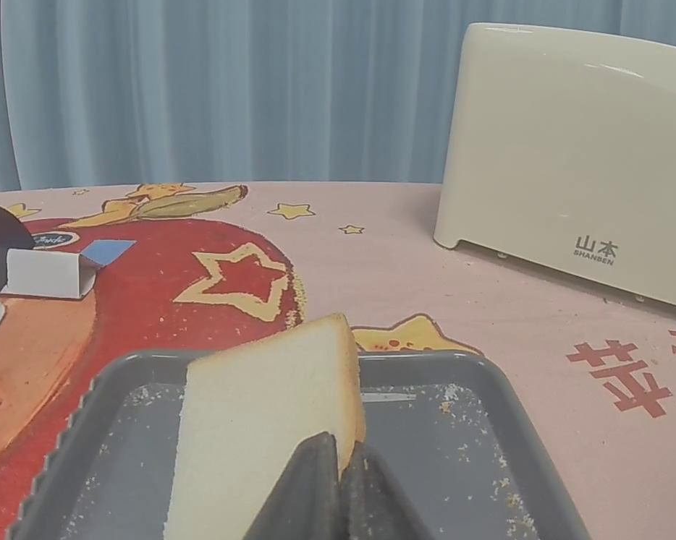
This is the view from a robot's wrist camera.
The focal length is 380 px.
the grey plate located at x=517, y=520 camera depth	3.5 in
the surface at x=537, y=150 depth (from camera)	8.2 in
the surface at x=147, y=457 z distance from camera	4.2 in
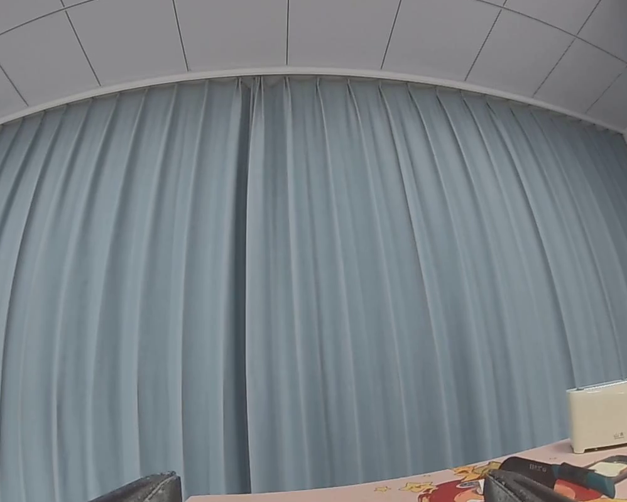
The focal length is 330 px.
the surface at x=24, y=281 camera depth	52.1 in
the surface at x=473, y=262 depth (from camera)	60.4 in
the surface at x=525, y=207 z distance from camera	67.8 in
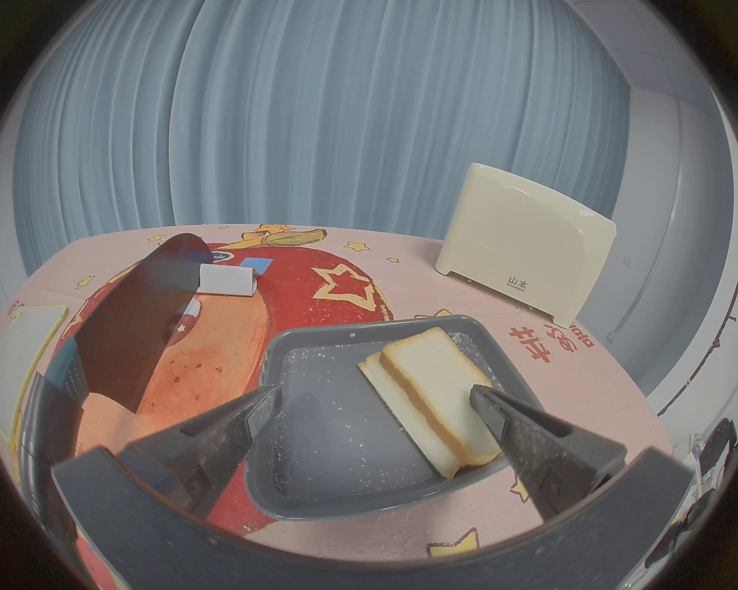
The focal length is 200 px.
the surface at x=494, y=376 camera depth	5.1 in
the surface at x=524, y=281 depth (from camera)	8.7 in
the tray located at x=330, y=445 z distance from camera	3.1 in
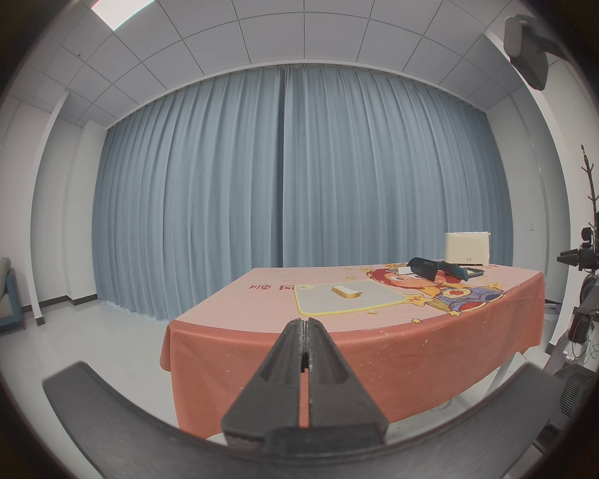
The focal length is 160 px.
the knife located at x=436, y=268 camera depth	16.3 in
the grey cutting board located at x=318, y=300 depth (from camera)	14.3 in
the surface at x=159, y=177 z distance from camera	51.9 in
